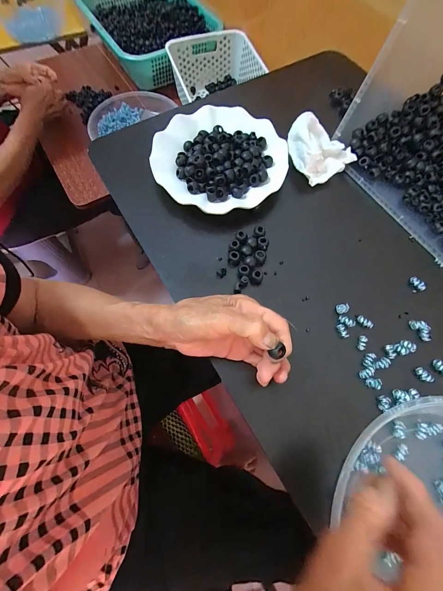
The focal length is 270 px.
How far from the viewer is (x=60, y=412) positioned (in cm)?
23.1

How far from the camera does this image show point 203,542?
1.370 feet

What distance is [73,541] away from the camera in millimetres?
217

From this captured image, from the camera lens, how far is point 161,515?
1.420 ft

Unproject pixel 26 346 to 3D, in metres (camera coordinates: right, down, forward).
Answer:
(-0.170, 0.045, 0.240)

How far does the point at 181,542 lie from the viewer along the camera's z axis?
1.364ft

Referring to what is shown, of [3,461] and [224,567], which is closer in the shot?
[3,461]

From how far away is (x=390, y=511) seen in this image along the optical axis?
0.156m

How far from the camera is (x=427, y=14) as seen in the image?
0.901 feet

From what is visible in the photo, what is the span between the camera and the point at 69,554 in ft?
0.706

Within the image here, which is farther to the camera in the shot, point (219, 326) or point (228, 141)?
point (228, 141)

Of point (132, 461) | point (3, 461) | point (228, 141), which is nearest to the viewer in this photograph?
point (3, 461)

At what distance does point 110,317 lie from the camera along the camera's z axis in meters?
0.306

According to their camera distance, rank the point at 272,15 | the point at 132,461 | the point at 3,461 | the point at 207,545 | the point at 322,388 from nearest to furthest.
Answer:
the point at 3,461
the point at 322,388
the point at 132,461
the point at 207,545
the point at 272,15

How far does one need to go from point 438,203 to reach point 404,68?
0.165 metres

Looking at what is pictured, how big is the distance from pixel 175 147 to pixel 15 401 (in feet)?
1.137

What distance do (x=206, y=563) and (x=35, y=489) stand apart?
13.40 inches

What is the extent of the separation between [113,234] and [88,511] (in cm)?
116.5

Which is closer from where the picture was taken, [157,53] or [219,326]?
[219,326]

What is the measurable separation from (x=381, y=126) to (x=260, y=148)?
0.166 m

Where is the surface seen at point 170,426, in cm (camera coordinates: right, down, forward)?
(-9.1, 23.5, 49.1)

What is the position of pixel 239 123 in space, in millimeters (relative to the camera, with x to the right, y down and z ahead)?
(27, -253, 405)

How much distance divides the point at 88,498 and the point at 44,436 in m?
0.099
